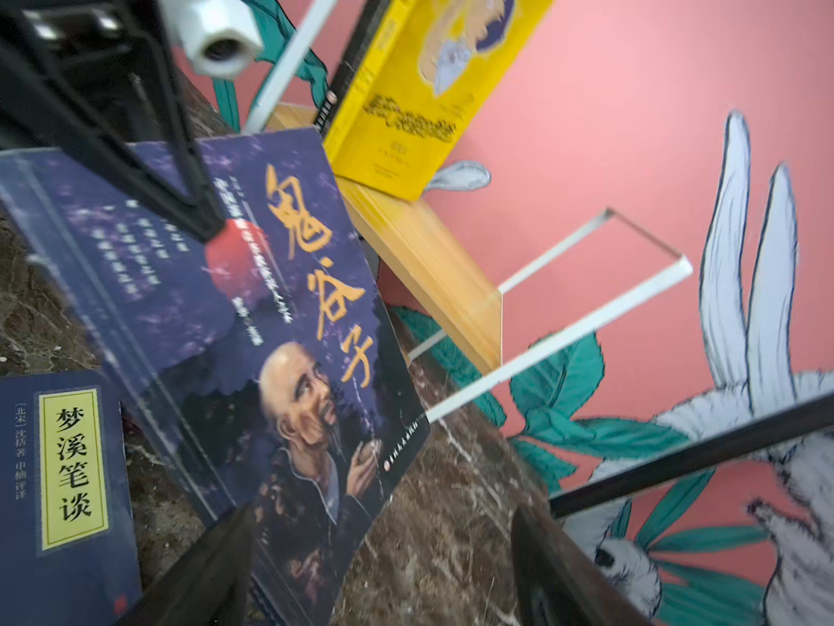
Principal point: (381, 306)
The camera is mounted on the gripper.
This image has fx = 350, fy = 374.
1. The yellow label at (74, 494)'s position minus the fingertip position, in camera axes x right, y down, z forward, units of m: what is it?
(-0.190, 0.048, 0.124)
